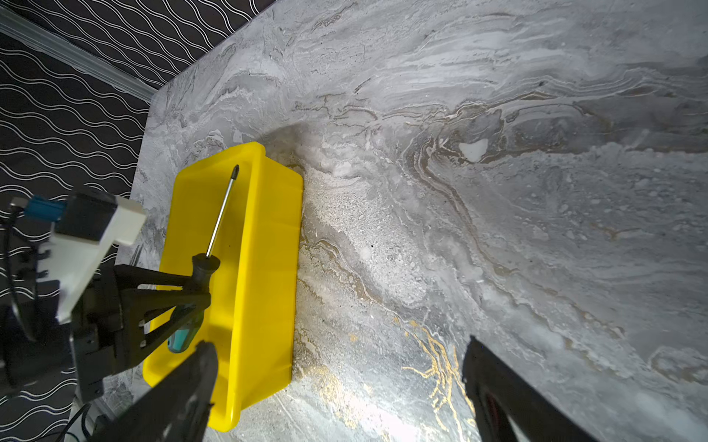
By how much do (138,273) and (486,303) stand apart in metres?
0.314

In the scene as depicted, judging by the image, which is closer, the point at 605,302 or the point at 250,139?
the point at 605,302

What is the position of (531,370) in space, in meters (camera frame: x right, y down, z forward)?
(0.122, 0.094, 0.160)

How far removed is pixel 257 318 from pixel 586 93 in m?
0.303

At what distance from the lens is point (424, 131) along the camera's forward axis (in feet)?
0.756

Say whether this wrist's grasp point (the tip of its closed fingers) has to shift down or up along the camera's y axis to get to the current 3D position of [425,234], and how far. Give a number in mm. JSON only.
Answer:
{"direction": "up", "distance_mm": 36}

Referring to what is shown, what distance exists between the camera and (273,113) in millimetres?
368

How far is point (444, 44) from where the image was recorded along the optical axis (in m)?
0.235

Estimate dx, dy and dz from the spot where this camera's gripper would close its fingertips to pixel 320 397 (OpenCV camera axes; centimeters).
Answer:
(-2.1, 11.5, 14.6)

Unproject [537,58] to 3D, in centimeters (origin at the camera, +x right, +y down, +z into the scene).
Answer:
(14.9, -11.3, 19.0)

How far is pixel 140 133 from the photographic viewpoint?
0.743 metres

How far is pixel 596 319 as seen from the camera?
0.485 ft

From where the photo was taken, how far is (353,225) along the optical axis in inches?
10.05

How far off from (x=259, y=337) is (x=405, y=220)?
16.8cm

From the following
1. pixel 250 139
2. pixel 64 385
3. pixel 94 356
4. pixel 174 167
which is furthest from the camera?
pixel 64 385

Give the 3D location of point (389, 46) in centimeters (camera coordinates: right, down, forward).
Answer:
(5.1, -17.4, 27.2)

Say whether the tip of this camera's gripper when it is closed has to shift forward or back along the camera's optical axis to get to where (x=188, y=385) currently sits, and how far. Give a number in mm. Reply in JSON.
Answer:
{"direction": "back", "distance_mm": 20}

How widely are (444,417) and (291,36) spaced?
0.467 m

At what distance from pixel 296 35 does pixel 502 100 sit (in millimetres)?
310

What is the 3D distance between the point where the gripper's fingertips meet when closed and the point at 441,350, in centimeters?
13.2

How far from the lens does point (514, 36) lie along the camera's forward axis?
20.2 cm

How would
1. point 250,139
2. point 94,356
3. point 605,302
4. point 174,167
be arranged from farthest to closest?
1. point 174,167
2. point 250,139
3. point 94,356
4. point 605,302

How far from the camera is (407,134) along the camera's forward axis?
0.240 metres

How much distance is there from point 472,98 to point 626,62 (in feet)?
0.293

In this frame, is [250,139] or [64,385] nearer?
[250,139]

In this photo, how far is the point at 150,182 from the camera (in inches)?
23.39

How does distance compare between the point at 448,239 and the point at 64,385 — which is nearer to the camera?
the point at 448,239
